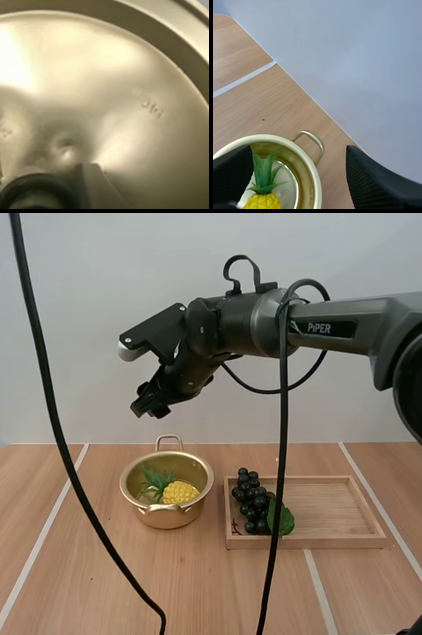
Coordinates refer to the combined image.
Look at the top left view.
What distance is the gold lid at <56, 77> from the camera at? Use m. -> I'd estimate 0.148 metres.
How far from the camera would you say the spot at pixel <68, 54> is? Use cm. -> I'd say 15.0 centimetres.
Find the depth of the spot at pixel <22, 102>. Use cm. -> Approximately 14.6 centimetres.
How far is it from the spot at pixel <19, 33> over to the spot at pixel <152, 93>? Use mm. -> 53 millimetres or so.
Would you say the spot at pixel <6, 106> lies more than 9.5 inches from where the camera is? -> No
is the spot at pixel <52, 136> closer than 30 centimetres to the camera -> Yes
